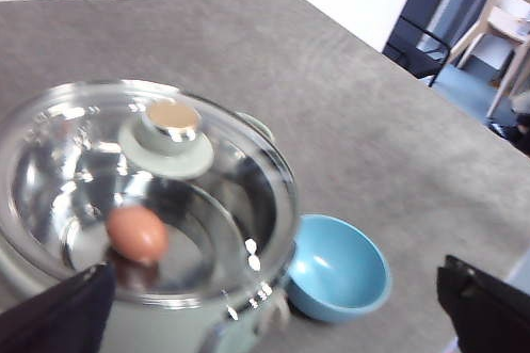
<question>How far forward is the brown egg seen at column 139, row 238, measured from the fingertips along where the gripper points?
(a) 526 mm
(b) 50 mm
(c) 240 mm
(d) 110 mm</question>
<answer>(c) 240 mm</answer>
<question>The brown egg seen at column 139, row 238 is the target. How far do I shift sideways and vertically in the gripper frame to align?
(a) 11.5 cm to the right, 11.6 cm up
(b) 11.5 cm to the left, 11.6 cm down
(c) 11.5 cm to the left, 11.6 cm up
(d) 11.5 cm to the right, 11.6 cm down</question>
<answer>(b) 11.5 cm to the left, 11.6 cm down</answer>
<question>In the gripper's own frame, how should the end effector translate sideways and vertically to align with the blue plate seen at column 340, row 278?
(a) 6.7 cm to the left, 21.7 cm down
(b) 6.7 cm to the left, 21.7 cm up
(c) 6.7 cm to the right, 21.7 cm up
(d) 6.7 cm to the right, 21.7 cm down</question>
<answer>(d) 6.7 cm to the right, 21.7 cm down</answer>
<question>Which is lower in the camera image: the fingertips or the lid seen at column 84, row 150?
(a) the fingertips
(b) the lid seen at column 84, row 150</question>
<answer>(a) the fingertips</answer>
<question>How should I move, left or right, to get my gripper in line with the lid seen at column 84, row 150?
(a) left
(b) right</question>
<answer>(a) left</answer>
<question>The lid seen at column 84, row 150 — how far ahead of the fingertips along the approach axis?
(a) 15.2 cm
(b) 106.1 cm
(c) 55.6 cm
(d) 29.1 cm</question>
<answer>(d) 29.1 cm</answer>
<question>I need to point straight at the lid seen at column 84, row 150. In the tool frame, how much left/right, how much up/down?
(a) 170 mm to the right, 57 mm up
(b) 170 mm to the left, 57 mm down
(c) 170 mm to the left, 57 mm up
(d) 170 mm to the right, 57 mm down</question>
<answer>(b) 170 mm to the left, 57 mm down</answer>
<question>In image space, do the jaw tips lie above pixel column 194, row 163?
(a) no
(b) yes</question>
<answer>(a) no</answer>
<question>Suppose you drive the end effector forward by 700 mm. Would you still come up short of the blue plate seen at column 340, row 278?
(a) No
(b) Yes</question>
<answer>(a) No</answer>
